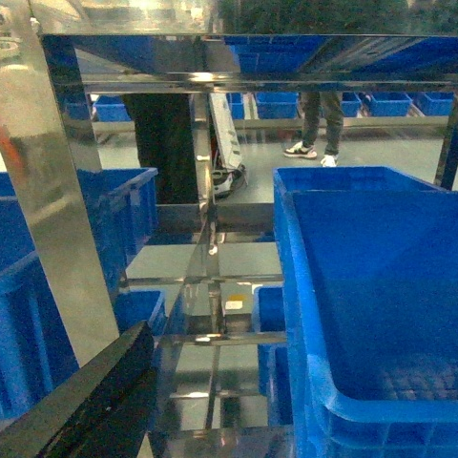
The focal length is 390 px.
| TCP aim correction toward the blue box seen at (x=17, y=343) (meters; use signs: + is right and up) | -0.260, -0.207 |
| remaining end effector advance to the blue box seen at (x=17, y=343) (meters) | 0.195 |
